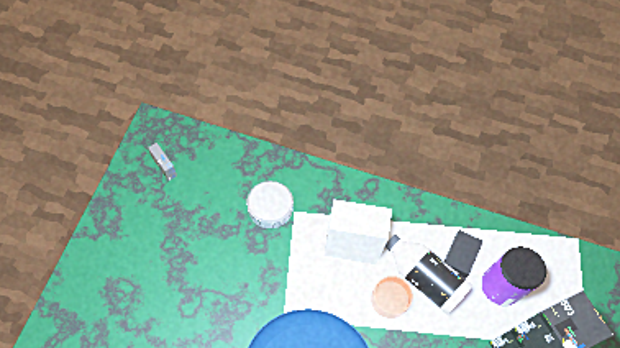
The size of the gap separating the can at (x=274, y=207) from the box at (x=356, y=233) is 0.072 m.
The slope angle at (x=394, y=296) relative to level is 1 degree.
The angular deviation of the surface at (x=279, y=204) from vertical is 89 degrees.
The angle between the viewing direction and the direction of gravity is 27 degrees.
